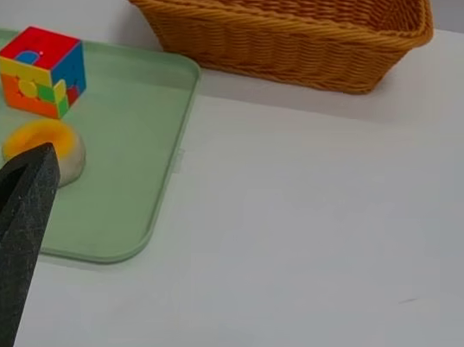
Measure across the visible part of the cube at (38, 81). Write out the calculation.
Physical span ≈ 7.4 cm
Edge pixels: (30, 111), (52, 32)
Span in the image = sqrt((52 - 30)^2 + (111 - 32)^2) = 82 px
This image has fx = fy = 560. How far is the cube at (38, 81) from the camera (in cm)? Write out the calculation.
Distance from the camera = focal length * physical span / span in the image = 560 * 7.4 / 82 = 50.5 cm
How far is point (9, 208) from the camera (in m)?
0.10
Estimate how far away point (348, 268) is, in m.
0.42
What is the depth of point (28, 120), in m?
0.51
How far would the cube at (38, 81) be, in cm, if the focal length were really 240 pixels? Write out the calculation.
Distance from the camera = focal length * physical span / span in the image = 240 * 7.4 / 82 = 21.7 cm
